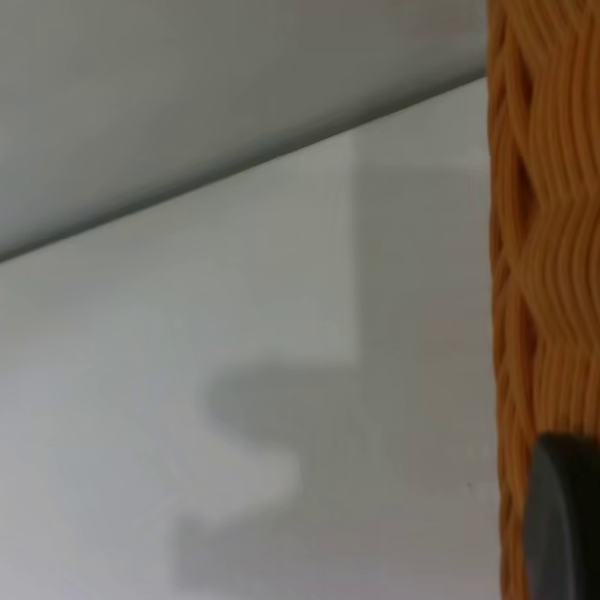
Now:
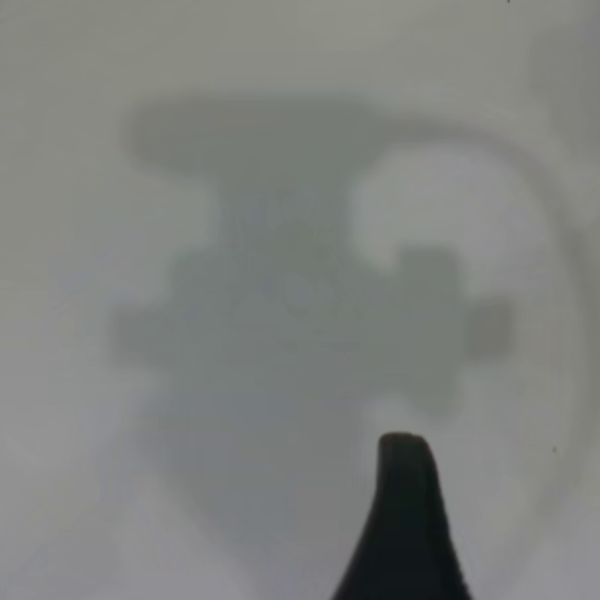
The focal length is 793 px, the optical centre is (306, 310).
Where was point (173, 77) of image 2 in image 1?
[132, 487]
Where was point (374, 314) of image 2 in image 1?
out of view
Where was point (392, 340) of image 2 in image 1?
out of view
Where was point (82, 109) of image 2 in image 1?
[40, 502]
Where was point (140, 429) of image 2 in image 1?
out of view
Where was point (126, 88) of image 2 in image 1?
[86, 490]
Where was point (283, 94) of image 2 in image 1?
[233, 522]
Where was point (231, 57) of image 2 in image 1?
[191, 479]
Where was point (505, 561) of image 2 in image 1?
out of view
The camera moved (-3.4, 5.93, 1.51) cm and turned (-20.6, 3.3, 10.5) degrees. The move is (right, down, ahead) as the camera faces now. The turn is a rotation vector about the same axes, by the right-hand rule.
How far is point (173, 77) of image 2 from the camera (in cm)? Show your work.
Same point in image 1: (132, 487)
Lens distortion: small
With the camera's turn undone = (132, 487) rotated by (20.6, -3.3, -10.5) degrees = (97, 233)
Disparity in y = 233 − 77 = 156 px
Pixels from centre = 233 − 310 = -77 px
Depth = (focal length × move down − pixels from centre × move ahead) ÷ disparity = (793 × 5.93 − (-77) × 1.51) ÷ 156 = (4702.49 − (-116.27)) ÷ 156 = 4818.76 ÷ 156 = 30.9 cm
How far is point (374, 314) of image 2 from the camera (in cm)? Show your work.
Same point in image 1: out of view, so can't triangulate
Estimated depth ≈ 33.0 cm
